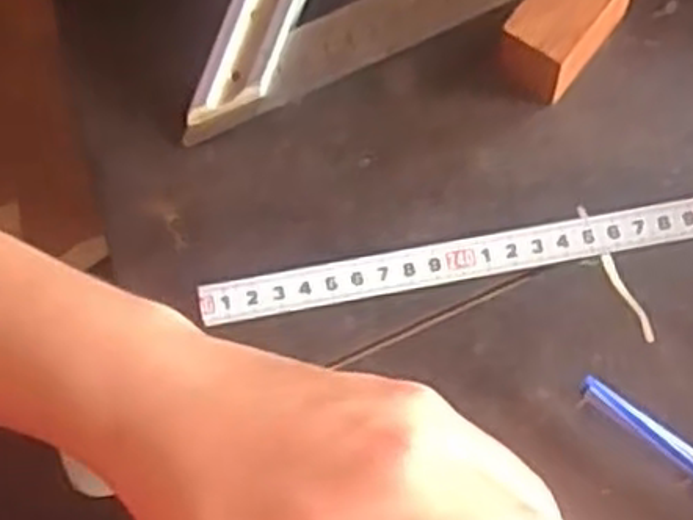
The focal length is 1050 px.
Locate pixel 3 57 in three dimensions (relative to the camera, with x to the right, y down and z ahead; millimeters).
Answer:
(-474, -283, 1477)

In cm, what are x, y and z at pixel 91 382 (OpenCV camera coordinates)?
(-7.1, 3.4, 30.1)

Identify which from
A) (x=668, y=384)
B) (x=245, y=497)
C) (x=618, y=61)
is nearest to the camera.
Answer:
(x=245, y=497)

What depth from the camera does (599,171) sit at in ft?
1.340

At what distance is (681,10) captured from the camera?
0.430 metres

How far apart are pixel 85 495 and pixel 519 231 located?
24.1cm

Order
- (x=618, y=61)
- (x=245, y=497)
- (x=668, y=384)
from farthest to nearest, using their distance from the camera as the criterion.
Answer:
(x=618, y=61)
(x=668, y=384)
(x=245, y=497)

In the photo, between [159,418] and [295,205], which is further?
[295,205]

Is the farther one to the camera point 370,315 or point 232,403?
point 370,315

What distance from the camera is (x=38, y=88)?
1.491 metres

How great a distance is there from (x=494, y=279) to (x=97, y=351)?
15.8 cm

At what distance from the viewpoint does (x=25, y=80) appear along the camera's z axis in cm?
148.6

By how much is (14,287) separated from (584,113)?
0.228 meters

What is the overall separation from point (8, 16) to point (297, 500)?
1.305m

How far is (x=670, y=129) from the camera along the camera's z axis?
16.21 inches

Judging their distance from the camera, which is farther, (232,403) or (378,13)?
(378,13)

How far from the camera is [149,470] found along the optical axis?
0.293m

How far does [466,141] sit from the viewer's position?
16.41 inches

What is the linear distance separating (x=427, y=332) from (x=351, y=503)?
11.8 cm

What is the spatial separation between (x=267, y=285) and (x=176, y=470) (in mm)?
121

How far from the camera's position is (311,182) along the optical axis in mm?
419

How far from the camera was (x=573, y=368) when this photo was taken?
383mm

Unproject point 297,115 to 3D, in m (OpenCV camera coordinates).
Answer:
(-0.020, -0.059, 0.424)
